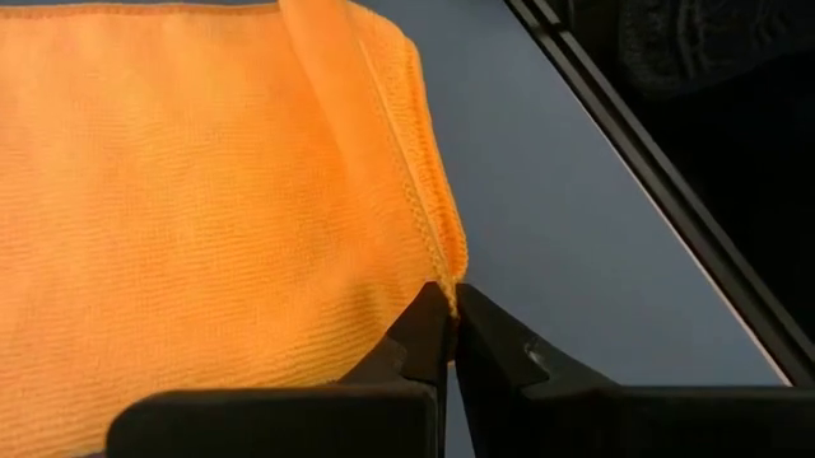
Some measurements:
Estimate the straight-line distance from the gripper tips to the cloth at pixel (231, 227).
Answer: 3.2 inches
